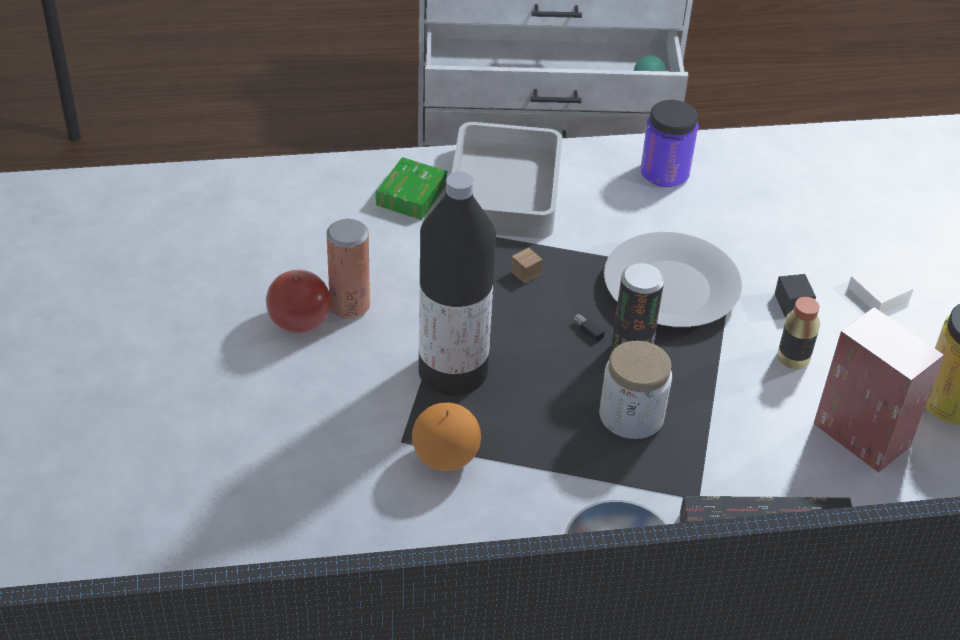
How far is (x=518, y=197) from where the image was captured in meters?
2.134

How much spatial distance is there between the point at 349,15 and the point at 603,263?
1.984m

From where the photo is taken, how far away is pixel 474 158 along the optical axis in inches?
86.30

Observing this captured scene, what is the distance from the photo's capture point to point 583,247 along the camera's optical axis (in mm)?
2069

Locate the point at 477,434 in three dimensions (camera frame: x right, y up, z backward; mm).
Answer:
(-3, -134, -1750)

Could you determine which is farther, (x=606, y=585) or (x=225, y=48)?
(x=225, y=48)

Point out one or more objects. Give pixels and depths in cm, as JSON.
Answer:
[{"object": "jar", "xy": [635, 389], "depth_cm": 176.0}, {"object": "plate", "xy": [687, 276], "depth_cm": 202.7}]

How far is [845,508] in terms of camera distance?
1391mm

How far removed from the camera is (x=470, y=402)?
6.090ft

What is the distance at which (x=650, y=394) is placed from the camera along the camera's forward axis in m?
1.766

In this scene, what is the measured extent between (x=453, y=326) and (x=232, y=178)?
20.98 inches

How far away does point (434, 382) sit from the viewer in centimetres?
185.6

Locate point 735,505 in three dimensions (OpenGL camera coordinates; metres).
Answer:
(0.292, -0.212, -1.714)

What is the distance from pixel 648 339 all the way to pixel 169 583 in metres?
0.780

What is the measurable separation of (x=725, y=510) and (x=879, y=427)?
0.716 feet

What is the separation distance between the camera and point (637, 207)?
2.133m

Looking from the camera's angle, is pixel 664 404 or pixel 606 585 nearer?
pixel 606 585

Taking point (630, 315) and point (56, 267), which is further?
point (56, 267)
